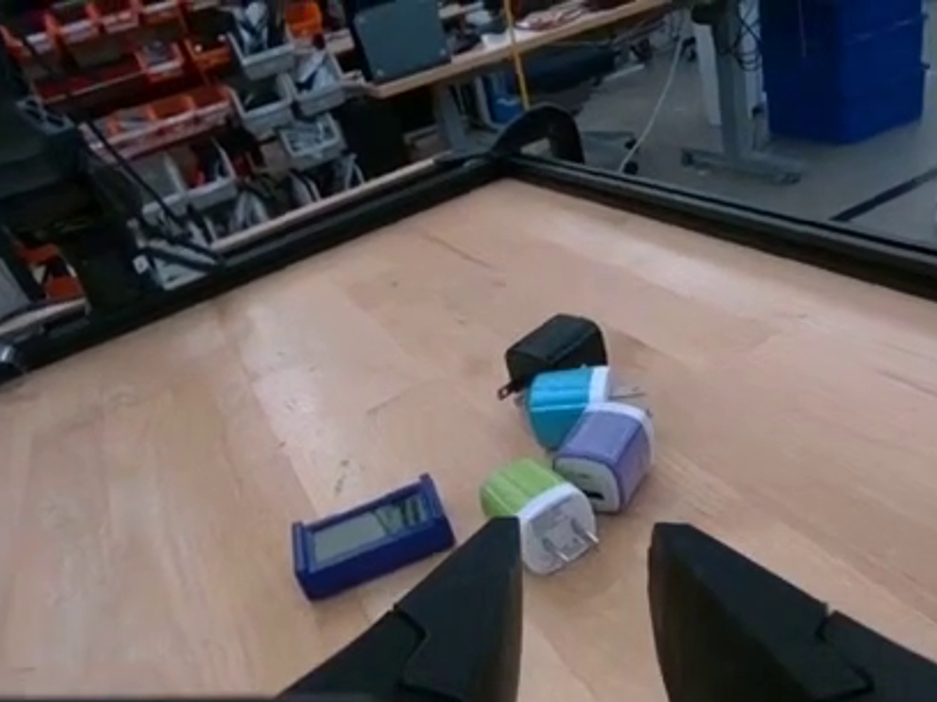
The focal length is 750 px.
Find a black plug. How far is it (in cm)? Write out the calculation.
Location: (553, 348)
Edge pixels: (504, 364), (601, 333)
Size in the image = √((601 - 504)² + (364 - 333)²) = 102 px
Physical size ≈ 4.8 cm
Distance = focal length × physical size / size in the image = 750 × 4.8 / 102 = 35.3 cm
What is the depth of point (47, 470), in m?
0.45
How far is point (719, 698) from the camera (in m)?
0.08
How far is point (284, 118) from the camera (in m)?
2.10
